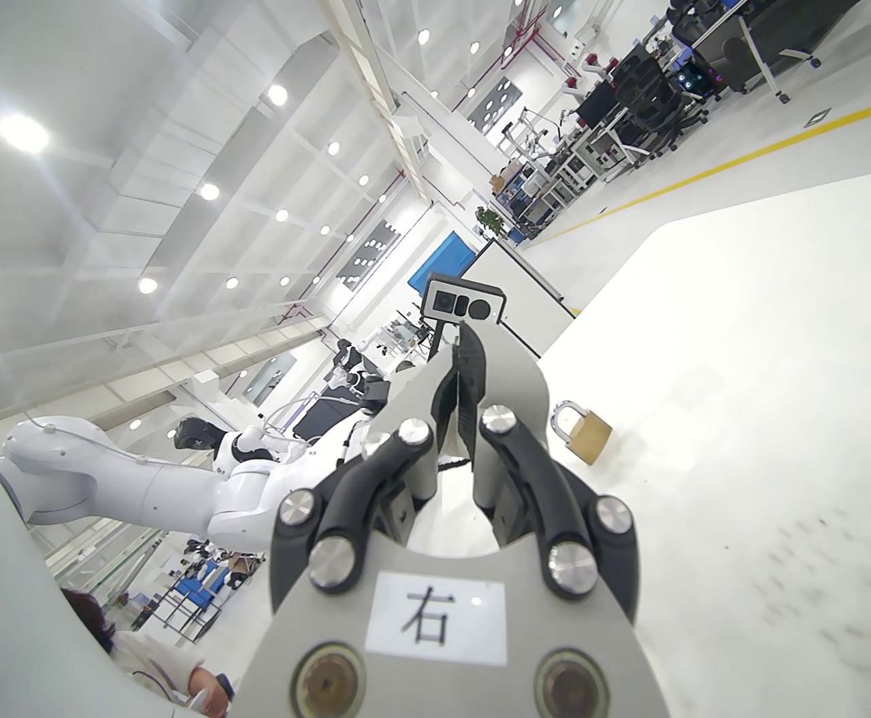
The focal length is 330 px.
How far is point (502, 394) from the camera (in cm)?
9.7
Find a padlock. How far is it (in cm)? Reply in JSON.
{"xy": [588, 436], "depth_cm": 31.5}
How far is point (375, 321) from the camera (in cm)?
574.0
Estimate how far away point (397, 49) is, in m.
3.851
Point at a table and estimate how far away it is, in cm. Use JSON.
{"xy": [721, 300], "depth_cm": 31.1}
